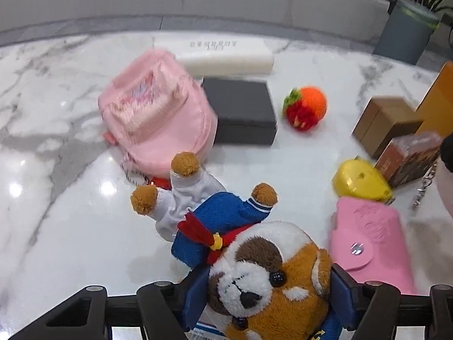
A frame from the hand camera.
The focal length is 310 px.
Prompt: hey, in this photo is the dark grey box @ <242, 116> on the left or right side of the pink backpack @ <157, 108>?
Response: Right

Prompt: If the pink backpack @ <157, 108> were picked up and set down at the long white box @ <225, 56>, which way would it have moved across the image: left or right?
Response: Right

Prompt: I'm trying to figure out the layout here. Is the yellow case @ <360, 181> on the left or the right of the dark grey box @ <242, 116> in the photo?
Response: Right

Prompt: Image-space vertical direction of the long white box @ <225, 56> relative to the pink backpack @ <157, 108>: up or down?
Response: Up

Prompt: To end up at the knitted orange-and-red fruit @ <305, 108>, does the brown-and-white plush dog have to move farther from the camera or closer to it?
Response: Farther

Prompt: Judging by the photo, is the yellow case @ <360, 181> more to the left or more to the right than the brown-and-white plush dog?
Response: Right

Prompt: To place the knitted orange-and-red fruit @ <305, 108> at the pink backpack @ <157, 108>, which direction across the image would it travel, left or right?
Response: Left

